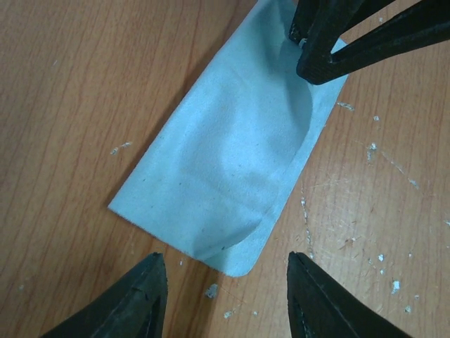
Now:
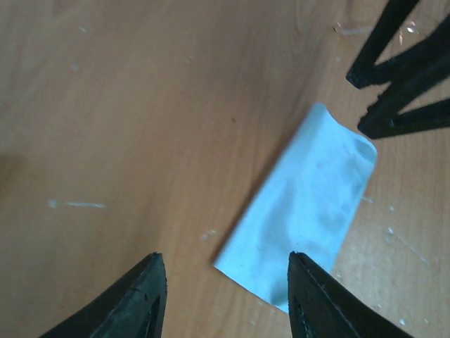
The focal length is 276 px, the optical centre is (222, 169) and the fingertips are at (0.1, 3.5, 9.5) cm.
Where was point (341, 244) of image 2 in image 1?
[302, 168]
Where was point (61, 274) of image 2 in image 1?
out of view
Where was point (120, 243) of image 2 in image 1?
out of view
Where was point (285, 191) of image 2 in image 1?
[219, 103]
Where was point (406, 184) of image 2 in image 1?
[398, 88]
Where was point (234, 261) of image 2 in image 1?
[142, 200]
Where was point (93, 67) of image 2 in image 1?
out of view
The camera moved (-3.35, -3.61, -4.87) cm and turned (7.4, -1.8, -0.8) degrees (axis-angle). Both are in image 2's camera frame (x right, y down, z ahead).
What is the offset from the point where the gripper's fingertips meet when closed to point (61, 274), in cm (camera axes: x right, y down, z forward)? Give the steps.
Same point in image 1: out of view, so can't triangulate
Depth by eye ≈ 16.0 cm
Right of the camera ≈ -9.5 cm
Down from the camera ≈ 6.2 cm
Offset = (right, down, depth) - fingertips = (-9.5, 6.2, 16.0) - (0.1, 3.5, 9.5) = (-9.6, 2.7, 6.5) cm
Would the fingertips close on that exact spot? no
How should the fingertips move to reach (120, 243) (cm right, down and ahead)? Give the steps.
Same point in image 1: out of view, so can't triangulate
Depth by eye ≈ 17.0 cm
Right of the camera = (x - centre x) × depth / focal length = (120 - 222) × 17.0 / 276 = -6.3 cm
Down from the camera = (y - centre y) × depth / focal length = (243 - 169) × 17.0 / 276 = 4.6 cm
Offset = (right, down, depth) - fingertips = (-6.3, 4.6, 17.0) - (0.1, 3.5, 9.5) = (-6.4, 1.1, 7.5) cm
Would the fingertips close on that exact spot? no
